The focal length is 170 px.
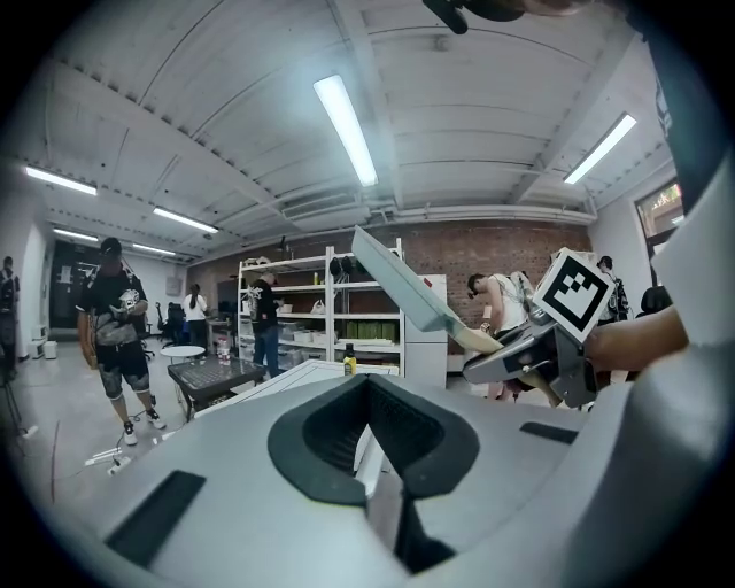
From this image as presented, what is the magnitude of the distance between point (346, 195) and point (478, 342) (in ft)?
8.863

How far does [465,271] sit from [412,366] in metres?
1.707

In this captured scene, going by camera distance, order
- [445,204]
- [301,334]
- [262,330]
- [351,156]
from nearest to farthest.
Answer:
[351,156] < [262,330] < [301,334] < [445,204]

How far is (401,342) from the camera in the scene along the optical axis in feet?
6.787

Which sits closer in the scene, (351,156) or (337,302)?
(351,156)

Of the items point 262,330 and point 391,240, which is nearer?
point 262,330

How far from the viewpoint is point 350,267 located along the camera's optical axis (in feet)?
7.797

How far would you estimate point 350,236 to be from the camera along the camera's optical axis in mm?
3061

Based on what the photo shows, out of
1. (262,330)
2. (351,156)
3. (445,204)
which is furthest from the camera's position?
(445,204)

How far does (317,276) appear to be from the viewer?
2.718 m

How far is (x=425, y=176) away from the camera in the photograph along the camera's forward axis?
208.1 centimetres

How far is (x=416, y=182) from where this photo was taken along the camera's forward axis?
2.222 meters

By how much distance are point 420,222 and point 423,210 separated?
0.404 meters

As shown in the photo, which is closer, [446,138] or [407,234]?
[446,138]

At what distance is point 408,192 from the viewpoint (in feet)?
8.133

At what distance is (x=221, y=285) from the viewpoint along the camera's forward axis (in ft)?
11.654

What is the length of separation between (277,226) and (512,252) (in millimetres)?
4623

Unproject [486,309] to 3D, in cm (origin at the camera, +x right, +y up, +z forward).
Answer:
(189.3, -27.9, 239.3)

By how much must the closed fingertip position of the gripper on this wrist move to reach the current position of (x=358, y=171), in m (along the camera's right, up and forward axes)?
(-0.080, 1.284, 1.449)

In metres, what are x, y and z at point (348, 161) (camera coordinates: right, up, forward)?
(-0.216, 1.629, 1.850)

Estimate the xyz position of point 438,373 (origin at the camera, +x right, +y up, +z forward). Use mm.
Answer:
(919, -1047, 1988)

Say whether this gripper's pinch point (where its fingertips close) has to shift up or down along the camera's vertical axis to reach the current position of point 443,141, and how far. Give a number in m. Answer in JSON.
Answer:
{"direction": "up", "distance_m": 1.727}

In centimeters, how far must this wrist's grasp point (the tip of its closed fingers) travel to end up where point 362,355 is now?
277.3

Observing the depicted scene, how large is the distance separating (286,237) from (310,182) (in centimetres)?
150.2

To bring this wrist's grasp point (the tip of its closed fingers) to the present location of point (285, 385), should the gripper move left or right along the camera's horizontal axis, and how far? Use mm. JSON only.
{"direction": "left", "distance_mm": 396}

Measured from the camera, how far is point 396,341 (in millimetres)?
2393

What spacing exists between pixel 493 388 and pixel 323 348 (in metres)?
2.112
